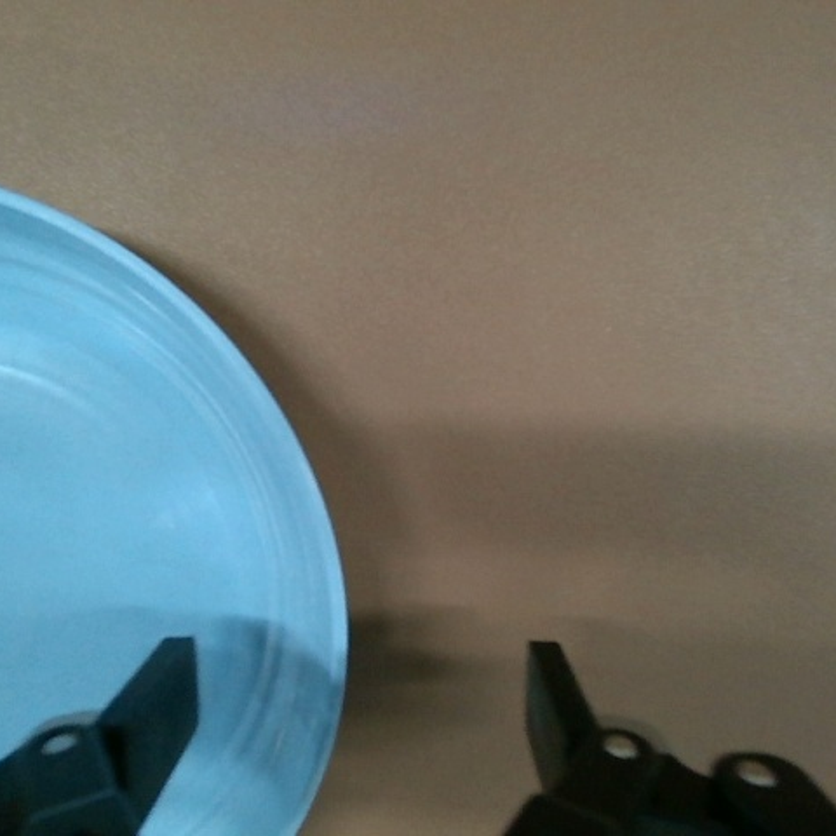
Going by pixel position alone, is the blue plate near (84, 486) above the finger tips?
Yes.

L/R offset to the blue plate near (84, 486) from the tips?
Roughly 7.0 cm to the left for the blue plate near (84, 486).

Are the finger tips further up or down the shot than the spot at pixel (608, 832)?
In the shot, the finger tips appear further up.

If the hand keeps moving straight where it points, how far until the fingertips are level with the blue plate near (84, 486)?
Approximately 0.7 cm.

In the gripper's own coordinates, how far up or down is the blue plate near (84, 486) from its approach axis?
In the gripper's own frame, the vertical correction needed to align with the blue plate near (84, 486) is 4.3 cm up.

